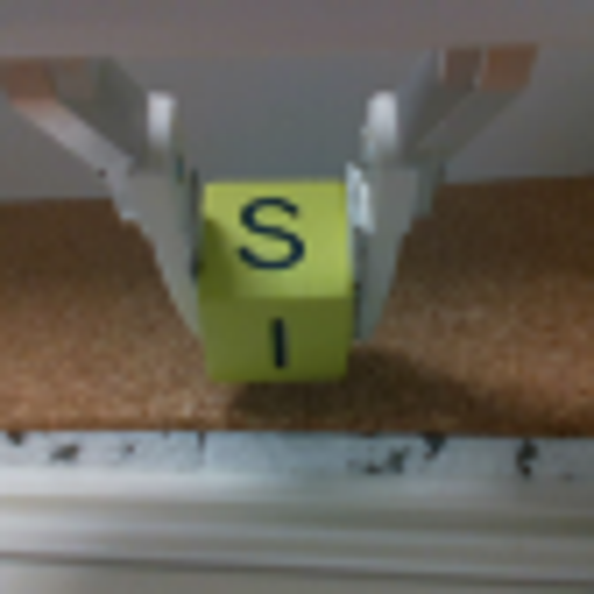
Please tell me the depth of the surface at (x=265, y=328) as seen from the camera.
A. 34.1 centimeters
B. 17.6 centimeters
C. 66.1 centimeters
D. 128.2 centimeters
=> B
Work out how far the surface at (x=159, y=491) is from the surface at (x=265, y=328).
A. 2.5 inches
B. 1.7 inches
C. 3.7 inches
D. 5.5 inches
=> B
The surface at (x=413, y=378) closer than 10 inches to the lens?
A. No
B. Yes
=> B
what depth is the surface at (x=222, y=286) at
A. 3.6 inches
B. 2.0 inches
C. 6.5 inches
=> C
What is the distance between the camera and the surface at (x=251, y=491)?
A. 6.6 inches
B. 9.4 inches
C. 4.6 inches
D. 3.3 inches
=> A
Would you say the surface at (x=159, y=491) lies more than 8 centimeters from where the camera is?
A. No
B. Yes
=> B
